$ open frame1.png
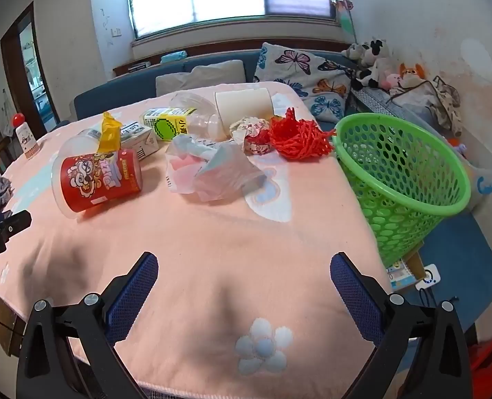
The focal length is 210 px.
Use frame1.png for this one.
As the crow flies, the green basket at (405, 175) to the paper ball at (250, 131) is 376 millimetres.
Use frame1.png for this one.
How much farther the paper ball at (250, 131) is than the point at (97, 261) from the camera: 87 millimetres.
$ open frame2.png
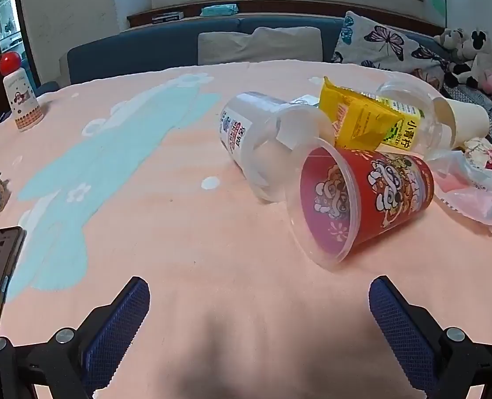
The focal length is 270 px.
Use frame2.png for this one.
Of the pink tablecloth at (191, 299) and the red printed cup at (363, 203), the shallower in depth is the red printed cup.
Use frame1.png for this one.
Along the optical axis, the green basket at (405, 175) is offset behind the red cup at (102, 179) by 172 millimetres.
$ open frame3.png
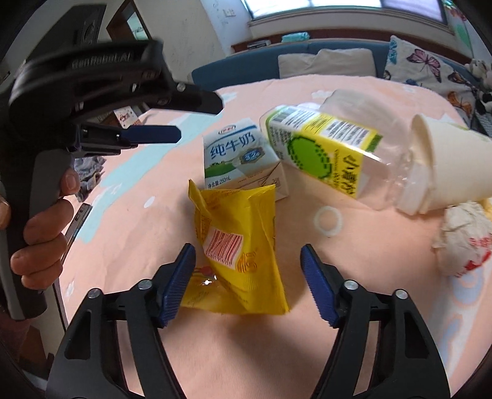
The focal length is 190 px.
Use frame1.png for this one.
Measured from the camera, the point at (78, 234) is 209 millimetres away.
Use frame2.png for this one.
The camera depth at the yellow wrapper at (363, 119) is 210 millimetres.
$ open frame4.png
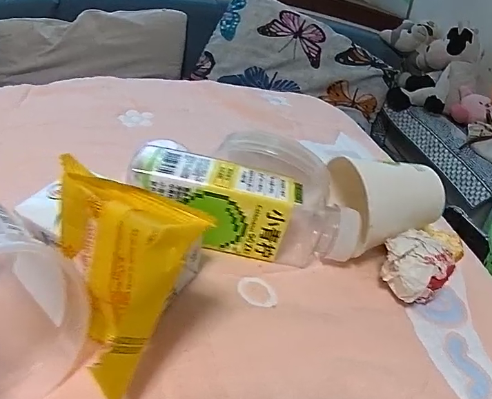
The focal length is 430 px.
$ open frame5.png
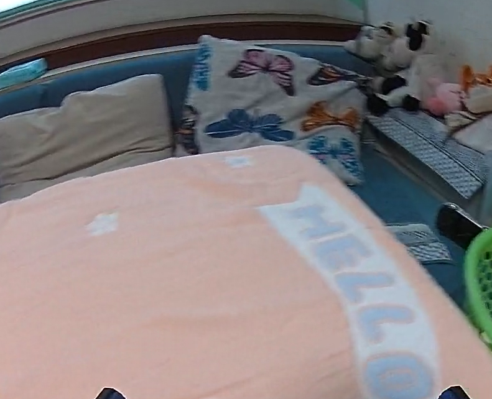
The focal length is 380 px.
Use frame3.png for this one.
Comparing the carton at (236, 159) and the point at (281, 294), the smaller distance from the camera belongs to the point at (281, 294).
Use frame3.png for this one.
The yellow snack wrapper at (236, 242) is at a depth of 97 millimetres.
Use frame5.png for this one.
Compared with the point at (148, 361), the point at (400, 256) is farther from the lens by 102 millimetres.
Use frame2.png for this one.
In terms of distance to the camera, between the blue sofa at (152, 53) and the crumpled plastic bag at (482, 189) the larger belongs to the blue sofa.
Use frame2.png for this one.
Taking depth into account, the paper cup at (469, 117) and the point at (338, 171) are 261 millimetres apart.
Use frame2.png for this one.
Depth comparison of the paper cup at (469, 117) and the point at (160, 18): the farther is the point at (160, 18).
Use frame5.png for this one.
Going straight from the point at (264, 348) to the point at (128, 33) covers 1404 millimetres.
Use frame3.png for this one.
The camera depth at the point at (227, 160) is 165 millimetres.
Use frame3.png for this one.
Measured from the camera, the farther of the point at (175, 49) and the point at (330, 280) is the point at (175, 49).
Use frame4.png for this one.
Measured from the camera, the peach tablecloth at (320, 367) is 229 millimetres away.
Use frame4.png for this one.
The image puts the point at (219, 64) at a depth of 1175 millimetres.
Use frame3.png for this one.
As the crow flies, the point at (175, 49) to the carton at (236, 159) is 1985 millimetres.
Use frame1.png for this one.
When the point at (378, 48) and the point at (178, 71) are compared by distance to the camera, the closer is the point at (378, 48).
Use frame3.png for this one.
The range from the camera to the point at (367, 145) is 111 millimetres.
